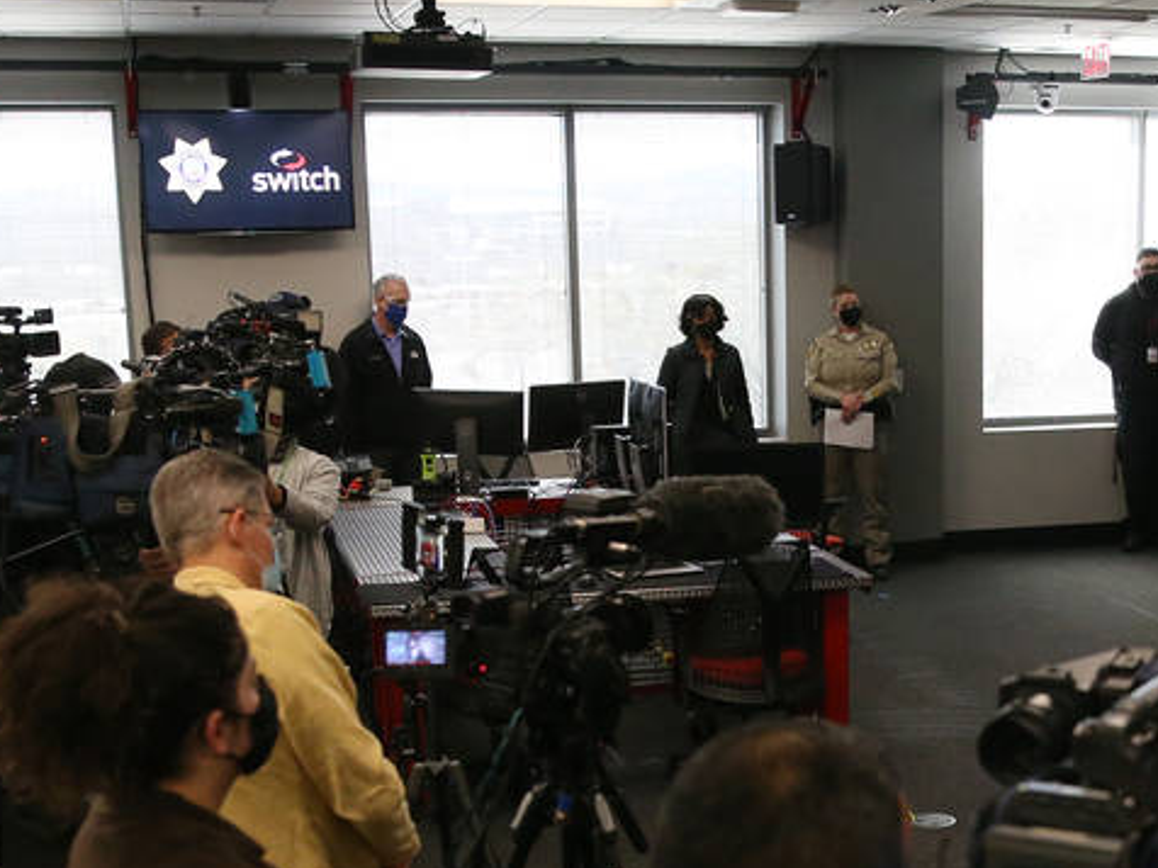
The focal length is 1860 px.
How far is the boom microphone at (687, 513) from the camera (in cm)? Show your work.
Edges: (563, 523), (785, 516)
Physical span across the view ~ 38.6 cm
Span in pixels = sqrt((785 - 563)**2 + (523 - 516)**2) = 222 px
Depth = focal length * physical span / span in pixels = 1860 * 38.6 / 222 = 323.4 cm
